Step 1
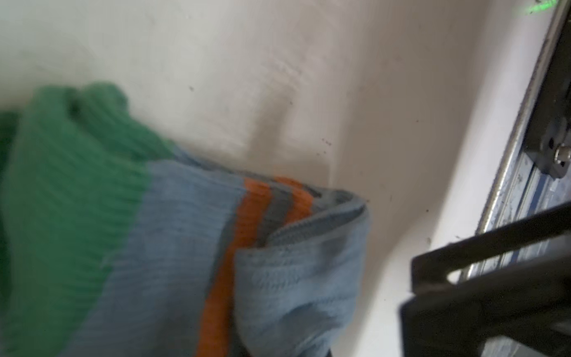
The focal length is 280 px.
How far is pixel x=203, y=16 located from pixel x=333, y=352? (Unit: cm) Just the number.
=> 12.8
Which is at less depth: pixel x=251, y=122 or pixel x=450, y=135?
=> pixel x=251, y=122
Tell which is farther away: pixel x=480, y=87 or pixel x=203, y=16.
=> pixel x=480, y=87
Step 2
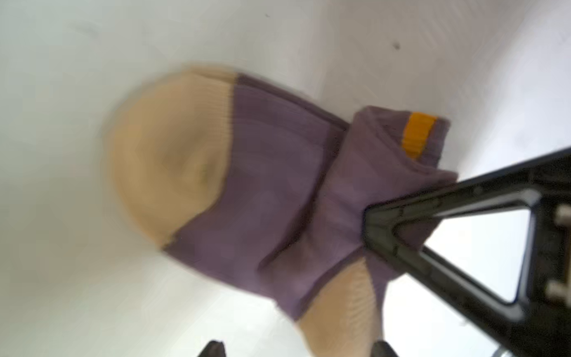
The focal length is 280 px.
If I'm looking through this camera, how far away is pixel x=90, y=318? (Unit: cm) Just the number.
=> 12.5
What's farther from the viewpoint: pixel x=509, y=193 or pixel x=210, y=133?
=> pixel x=210, y=133
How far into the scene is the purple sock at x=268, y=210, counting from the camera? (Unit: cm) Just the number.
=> 13.2
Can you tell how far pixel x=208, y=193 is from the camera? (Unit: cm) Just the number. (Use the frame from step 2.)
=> 12.7
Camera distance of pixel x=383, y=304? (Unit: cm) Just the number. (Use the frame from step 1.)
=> 13.3
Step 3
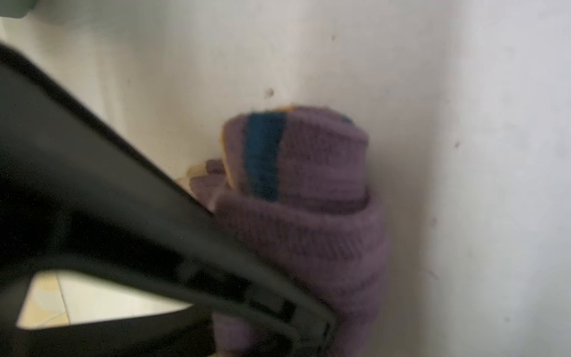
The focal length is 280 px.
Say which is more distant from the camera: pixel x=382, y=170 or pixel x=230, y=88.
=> pixel x=230, y=88
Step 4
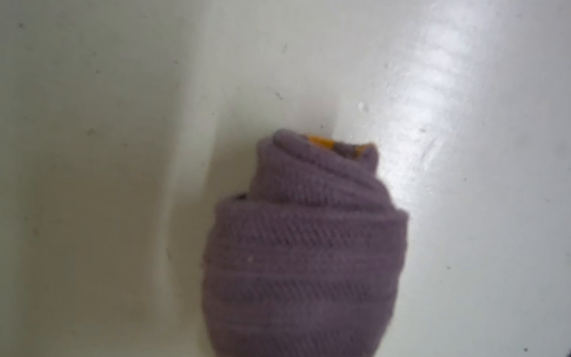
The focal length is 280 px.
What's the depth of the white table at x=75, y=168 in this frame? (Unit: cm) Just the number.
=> 10.6
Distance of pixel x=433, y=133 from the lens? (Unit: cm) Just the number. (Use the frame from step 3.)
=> 6.4
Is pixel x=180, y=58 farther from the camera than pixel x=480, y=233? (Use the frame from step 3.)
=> yep
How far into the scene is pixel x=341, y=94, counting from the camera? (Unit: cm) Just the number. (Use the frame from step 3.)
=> 7.8
